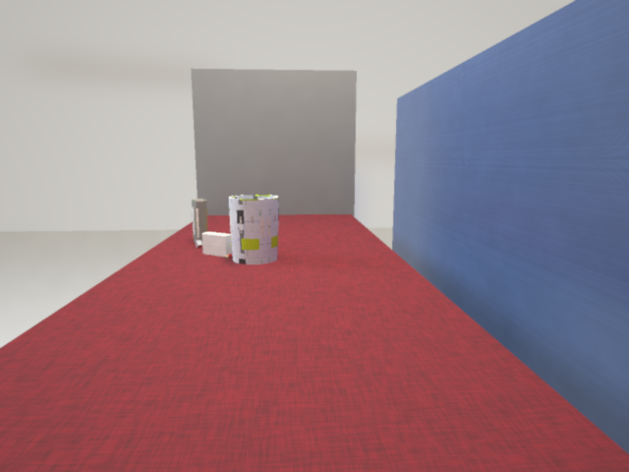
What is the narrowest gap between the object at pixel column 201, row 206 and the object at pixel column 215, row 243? 3.3 inches
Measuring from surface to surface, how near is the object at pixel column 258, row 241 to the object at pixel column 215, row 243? 0.6 inches
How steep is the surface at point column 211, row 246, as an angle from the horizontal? 90°
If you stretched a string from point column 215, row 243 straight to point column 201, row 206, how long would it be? 5.4 inches
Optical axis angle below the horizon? 10°
